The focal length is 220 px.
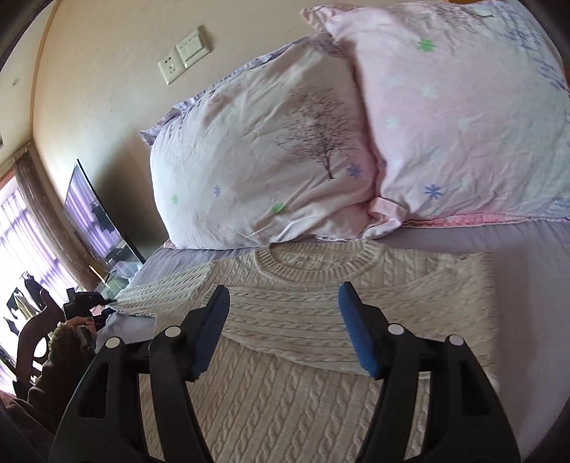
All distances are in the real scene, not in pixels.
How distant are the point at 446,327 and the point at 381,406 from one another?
190 mm

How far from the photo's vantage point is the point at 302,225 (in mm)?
347

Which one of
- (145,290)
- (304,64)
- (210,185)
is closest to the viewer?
(304,64)

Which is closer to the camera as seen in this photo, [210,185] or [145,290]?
[210,185]

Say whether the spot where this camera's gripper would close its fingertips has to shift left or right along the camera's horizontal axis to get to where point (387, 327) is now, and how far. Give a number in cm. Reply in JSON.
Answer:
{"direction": "right", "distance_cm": 3.9}

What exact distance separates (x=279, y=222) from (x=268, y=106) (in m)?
0.187

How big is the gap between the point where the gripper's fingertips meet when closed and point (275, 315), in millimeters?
165

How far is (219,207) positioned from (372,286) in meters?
0.284

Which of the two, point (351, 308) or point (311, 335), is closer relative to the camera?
point (351, 308)

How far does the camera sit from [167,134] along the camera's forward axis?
42.8cm

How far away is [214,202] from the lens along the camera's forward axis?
1.255ft

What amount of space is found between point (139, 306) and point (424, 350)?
544mm

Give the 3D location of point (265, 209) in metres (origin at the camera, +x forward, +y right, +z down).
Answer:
(0.356, -0.031, -0.036)

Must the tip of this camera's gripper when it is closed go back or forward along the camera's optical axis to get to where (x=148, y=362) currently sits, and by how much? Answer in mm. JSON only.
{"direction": "back", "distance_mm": 70}

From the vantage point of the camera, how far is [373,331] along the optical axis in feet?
0.241

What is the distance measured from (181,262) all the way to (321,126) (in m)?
0.440

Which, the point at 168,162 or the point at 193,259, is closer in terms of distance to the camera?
the point at 168,162

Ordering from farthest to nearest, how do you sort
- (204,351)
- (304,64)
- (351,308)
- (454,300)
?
(304,64)
(454,300)
(351,308)
(204,351)

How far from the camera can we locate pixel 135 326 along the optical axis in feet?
1.211

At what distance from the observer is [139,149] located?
0.635 meters

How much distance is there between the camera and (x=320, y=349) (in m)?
0.214

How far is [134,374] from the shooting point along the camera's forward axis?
55mm

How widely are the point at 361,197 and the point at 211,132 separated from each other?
0.885ft

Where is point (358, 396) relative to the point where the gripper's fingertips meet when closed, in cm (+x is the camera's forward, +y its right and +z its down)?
(2.5, 6.7, 11.7)

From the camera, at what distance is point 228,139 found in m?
0.324

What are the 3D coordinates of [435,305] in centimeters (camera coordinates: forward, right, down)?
(18.8, 16.3, 7.9)

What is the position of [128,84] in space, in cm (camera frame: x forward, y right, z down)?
(46.2, -51.5, -48.7)
